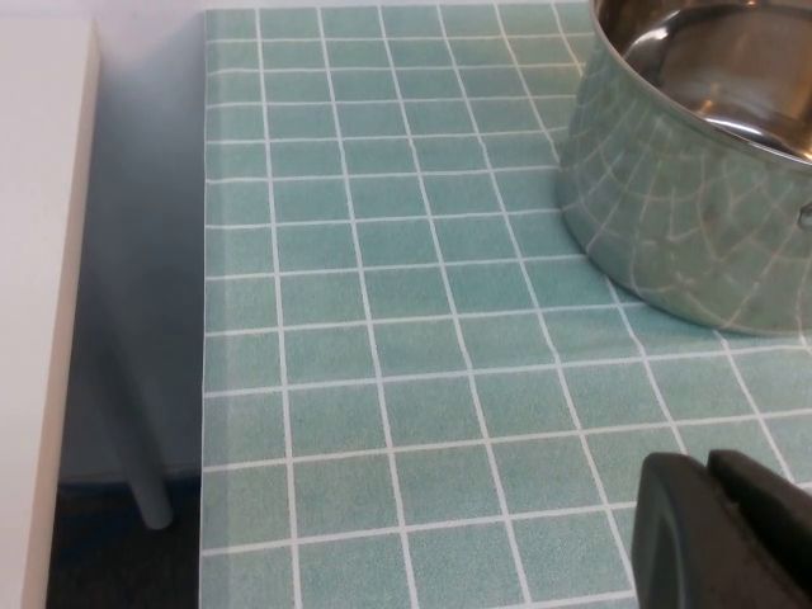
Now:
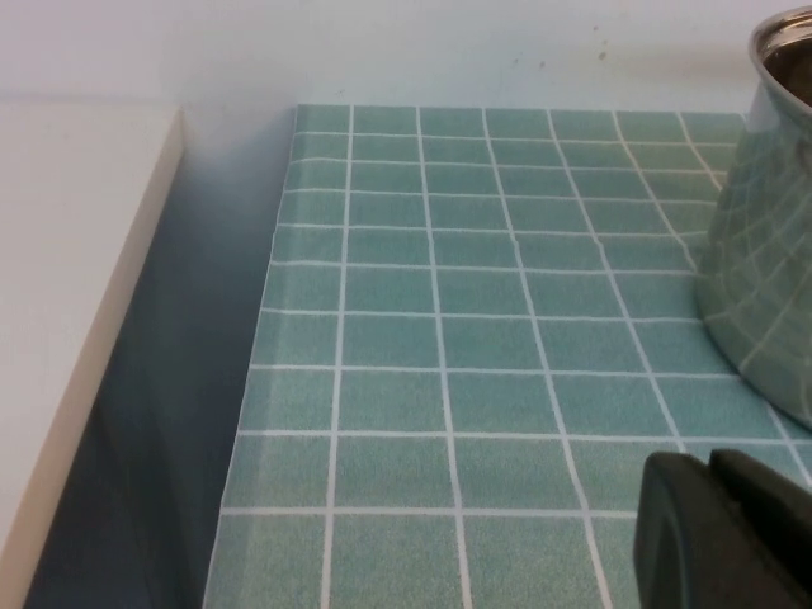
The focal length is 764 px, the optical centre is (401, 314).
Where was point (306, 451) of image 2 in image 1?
[261, 344]
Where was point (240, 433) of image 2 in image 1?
[207, 334]
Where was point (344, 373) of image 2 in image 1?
[282, 278]
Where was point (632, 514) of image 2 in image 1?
[503, 369]
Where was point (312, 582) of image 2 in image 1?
[278, 440]
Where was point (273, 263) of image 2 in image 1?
[208, 182]
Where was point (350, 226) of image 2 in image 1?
[271, 140]
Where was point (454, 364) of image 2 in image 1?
[369, 263]
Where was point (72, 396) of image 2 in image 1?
[61, 313]
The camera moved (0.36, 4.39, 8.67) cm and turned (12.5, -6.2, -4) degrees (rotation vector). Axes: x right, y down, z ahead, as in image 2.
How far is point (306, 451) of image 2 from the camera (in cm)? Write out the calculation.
Match in image 1: (261, 344)
Lens distortion: small
Corrected for the turn = (261, 344) rotated by (-12.5, 6.2, 4) degrees = (335, 506)
Parallax in y = 506 - 451 = 55 px
Pixels from centre = 506 - 314 = 192 px
Depth = (focal length * move down - pixels from centre * move ahead) / parallax = (764 * 4.39 - 192 * 8.67) / 55 = (3353.96 - 1664.64) / 55 = 1689.32 / 55 = 30.7 cm
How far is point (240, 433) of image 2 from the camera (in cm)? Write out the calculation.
Match in image 1: (207, 334)
Lens distortion: small
Corrected for the turn = (207, 334) rotated by (-12.5, 6.2, 4) degrees = (282, 491)
Parallax in y = 491 - 433 = 58 px
Pixels from centre = 491 - 314 = 177 px
Depth = (focal length * move down - pixels from centre * move ahead) / parallax = (764 * 4.39 - 177 * 8.67) / 58 = (3353.96 - 1534.59) / 58 = 1819.37 / 58 = 31.4 cm
